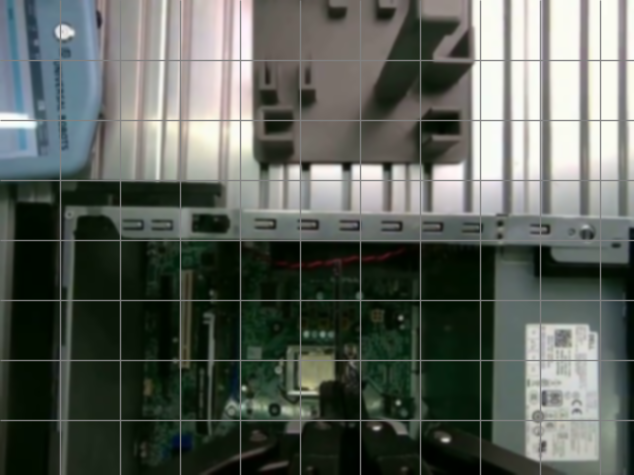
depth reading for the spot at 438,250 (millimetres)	319
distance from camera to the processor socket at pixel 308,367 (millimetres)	352
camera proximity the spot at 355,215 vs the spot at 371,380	spot at 355,215
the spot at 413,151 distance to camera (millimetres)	376
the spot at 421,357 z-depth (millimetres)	361
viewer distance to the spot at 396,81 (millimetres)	342
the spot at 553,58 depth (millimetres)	387
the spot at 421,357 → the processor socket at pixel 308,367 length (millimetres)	105
